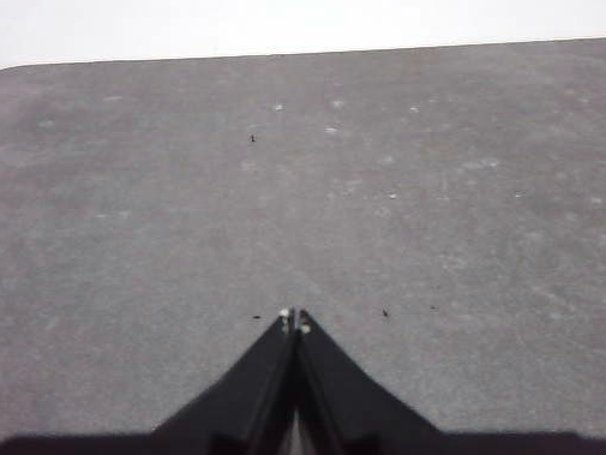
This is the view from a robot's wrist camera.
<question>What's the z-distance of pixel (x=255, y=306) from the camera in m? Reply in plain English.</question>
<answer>The scene depth at pixel (x=255, y=306) is 0.318 metres.</answer>
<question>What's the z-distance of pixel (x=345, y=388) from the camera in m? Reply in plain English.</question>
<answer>The scene depth at pixel (x=345, y=388) is 0.092 metres.</answer>
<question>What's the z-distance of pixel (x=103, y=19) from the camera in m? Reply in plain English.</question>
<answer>The scene depth at pixel (x=103, y=19) is 0.696 metres.</answer>
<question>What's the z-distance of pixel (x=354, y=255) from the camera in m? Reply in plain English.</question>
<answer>The scene depth at pixel (x=354, y=255) is 0.359 metres.</answer>
